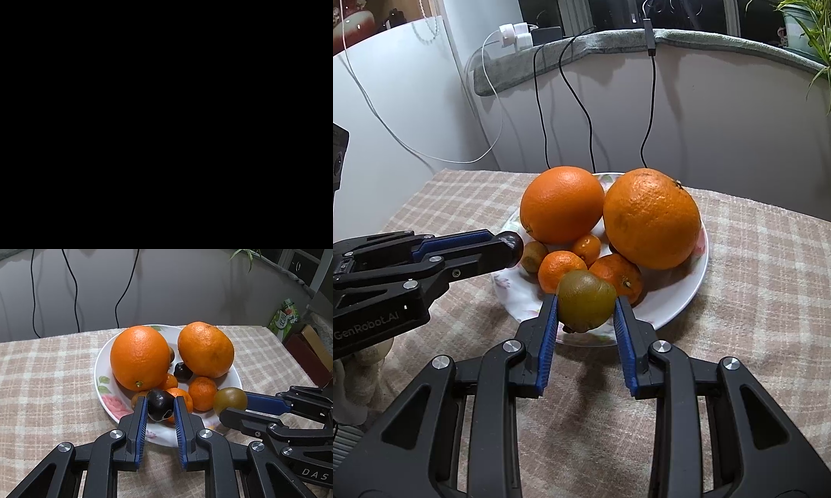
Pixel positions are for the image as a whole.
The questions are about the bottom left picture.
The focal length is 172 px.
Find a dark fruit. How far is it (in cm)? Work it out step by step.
Pixel: (160, 404)
Opposite edges: (157, 422), (161, 389)
Apparent span = √((161 - 157)² + (422 - 389)²) = 33 px
Real span ≈ 2.5 cm
Depth = focal length · real span / apparent span = 172 · 2.5 / 33 = 13.0 cm
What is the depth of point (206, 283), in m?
0.478
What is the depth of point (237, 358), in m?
0.295
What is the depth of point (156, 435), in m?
0.139
